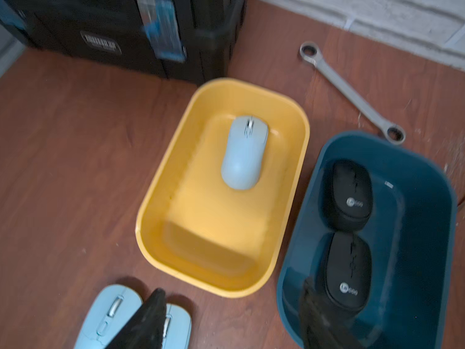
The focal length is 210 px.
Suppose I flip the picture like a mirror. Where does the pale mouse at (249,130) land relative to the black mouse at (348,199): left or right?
Right

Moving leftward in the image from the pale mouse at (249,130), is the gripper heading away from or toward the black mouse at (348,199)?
Away from

